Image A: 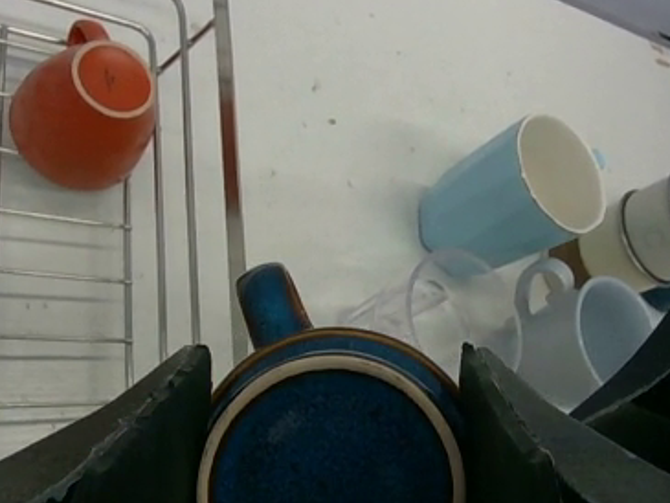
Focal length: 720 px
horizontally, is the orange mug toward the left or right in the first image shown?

left

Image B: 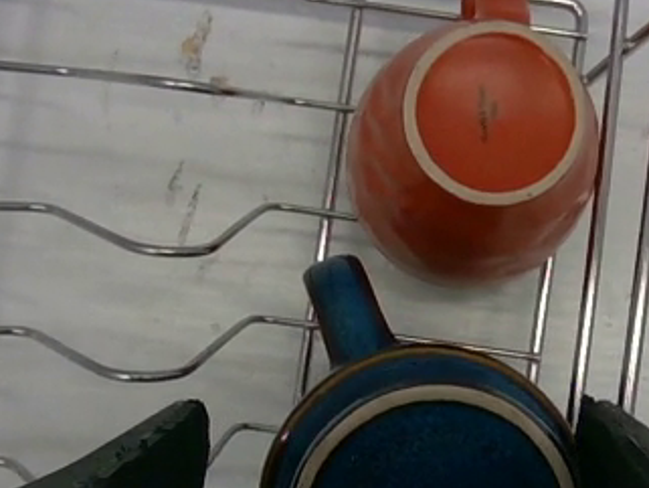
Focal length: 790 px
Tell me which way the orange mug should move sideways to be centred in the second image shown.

left

